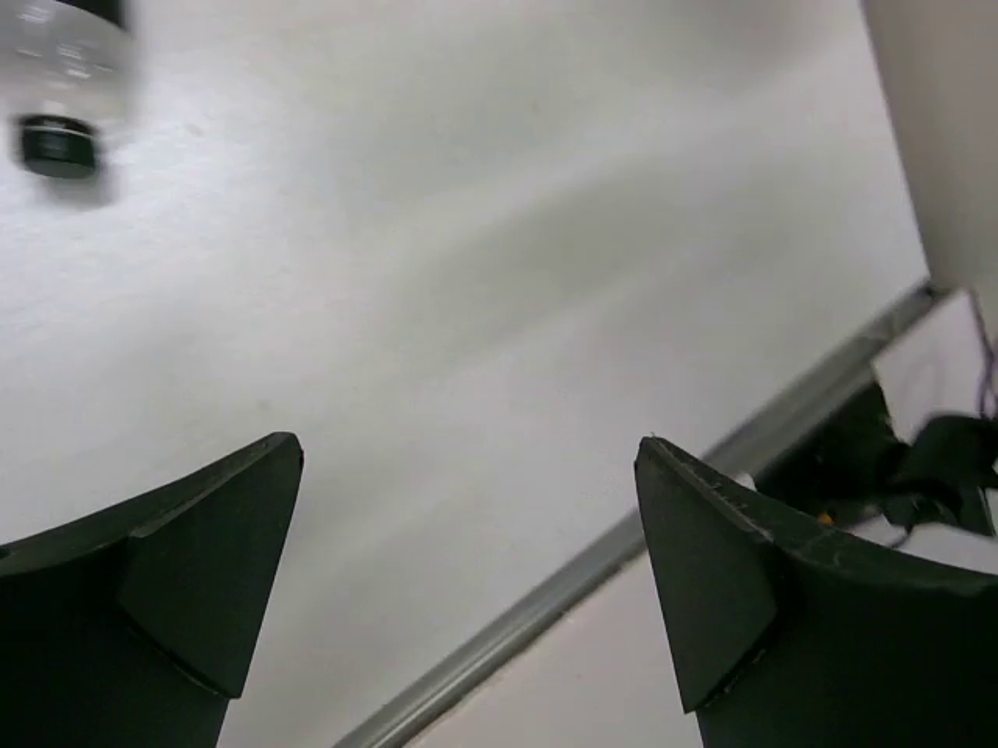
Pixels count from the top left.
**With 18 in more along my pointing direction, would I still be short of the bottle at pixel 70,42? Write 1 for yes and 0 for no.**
0

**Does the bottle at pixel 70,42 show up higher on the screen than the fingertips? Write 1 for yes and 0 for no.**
1

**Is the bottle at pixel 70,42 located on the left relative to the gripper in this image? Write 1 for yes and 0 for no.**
1

